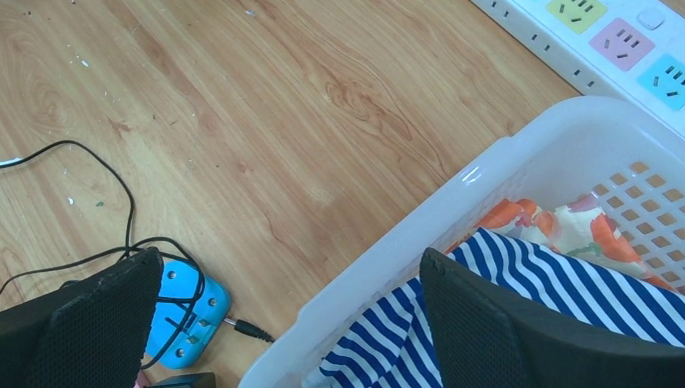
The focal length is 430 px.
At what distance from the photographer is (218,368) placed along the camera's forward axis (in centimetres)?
29.3

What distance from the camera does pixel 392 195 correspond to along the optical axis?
0.330m

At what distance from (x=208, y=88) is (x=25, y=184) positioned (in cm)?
16.9

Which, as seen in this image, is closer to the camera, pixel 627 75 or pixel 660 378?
pixel 660 378

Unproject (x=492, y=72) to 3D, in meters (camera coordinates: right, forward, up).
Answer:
(0.120, 0.359, 0.098)

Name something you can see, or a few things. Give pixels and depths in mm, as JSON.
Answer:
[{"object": "white perforated plastic basket", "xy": [412, 220], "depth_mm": 218}]

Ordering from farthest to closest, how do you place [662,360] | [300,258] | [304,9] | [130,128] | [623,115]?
[304,9] > [130,128] > [300,258] > [623,115] > [662,360]

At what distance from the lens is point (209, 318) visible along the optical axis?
287 millimetres

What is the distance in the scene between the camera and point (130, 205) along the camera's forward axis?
0.323m

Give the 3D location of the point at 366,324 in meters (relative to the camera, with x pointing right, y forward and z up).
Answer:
(0.012, 0.222, -0.067)

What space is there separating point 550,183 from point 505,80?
4.82 inches

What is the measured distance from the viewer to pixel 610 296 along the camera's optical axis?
250 millimetres

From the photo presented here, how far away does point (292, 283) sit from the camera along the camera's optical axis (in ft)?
1.019

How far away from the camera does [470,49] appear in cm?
36.5

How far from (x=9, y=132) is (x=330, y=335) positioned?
33.2 centimetres

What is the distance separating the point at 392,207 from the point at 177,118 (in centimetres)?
19.0

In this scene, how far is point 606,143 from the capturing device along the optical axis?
242 millimetres

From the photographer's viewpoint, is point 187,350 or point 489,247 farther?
point 187,350
